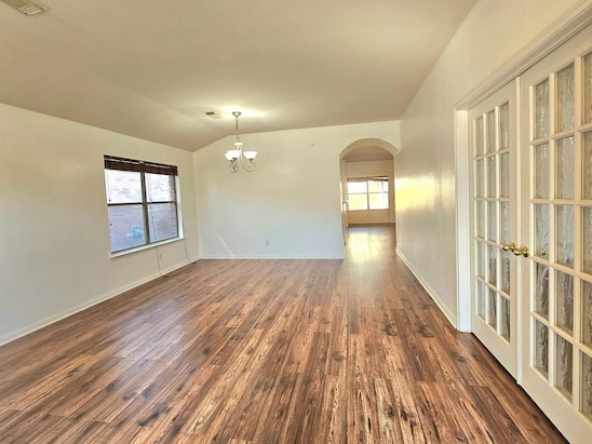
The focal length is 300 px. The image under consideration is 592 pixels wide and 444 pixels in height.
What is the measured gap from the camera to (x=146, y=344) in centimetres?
298

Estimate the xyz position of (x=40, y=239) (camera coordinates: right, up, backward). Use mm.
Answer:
(-2943, -193, -3535)

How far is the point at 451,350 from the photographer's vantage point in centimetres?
257

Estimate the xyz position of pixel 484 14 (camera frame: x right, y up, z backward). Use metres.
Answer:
(1.30, 1.44, -2.04)

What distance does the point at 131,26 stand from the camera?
2259 mm

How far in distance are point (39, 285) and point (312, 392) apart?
3.37 meters

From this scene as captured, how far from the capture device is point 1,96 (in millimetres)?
3008

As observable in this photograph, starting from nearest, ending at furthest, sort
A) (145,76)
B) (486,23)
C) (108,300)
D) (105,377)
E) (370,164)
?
(486,23) → (105,377) → (145,76) → (108,300) → (370,164)

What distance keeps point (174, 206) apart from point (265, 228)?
6.37 ft

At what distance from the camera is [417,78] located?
3610 millimetres

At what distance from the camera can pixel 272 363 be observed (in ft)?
8.25

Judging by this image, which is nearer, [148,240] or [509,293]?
[509,293]

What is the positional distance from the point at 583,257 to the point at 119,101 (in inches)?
180

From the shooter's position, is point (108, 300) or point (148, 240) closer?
point (108, 300)

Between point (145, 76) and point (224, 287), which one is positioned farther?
point (224, 287)

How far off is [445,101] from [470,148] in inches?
25.2

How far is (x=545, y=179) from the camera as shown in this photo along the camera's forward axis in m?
1.69

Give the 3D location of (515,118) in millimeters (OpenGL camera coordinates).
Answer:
(1382, 655, -1878)

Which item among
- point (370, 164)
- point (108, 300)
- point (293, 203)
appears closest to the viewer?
point (108, 300)

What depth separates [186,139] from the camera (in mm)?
5902

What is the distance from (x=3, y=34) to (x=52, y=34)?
320 millimetres

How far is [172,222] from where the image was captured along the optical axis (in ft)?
20.5

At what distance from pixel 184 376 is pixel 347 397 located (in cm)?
125
